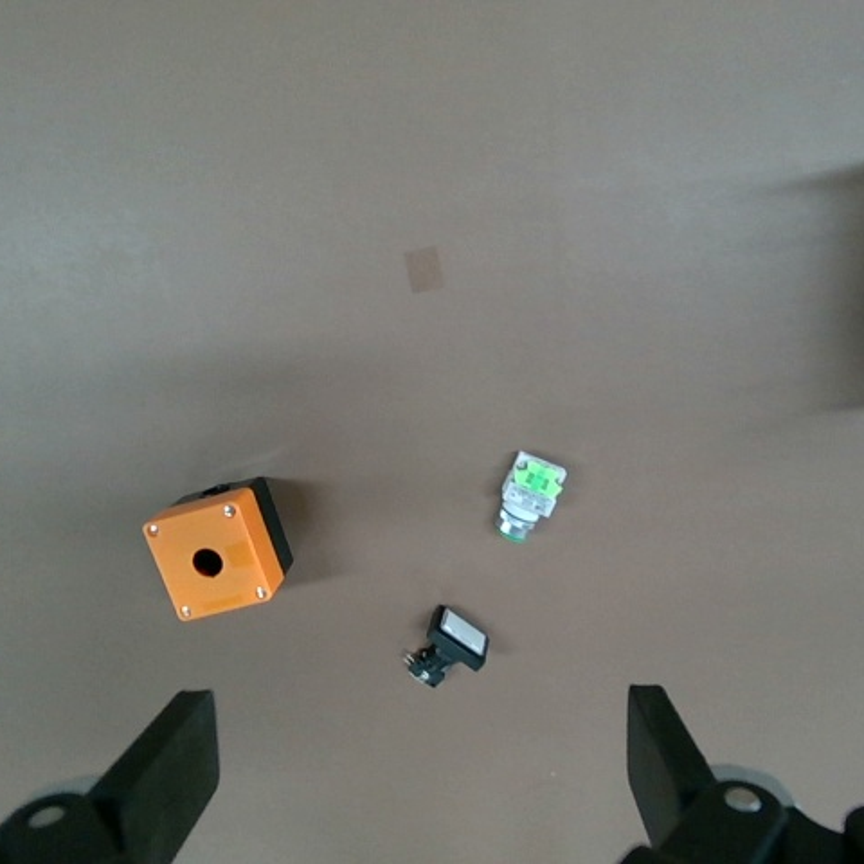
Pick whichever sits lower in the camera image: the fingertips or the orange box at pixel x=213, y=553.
In the camera image, the fingertips appear lower than the orange box at pixel x=213, y=553.
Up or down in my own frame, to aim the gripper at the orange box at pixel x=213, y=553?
Move down.
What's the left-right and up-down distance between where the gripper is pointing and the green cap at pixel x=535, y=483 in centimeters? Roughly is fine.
6 centimeters right and 0 centimeters up.
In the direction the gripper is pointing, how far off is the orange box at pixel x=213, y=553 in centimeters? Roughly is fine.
Around 33 centimeters forward.
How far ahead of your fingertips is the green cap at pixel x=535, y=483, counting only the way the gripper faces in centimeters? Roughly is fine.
35 centimeters more.
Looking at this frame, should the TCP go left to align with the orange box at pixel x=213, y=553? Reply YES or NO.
YES.
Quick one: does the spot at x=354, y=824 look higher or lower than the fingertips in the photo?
In the photo, the spot at x=354, y=824 appears lower than the fingertips.
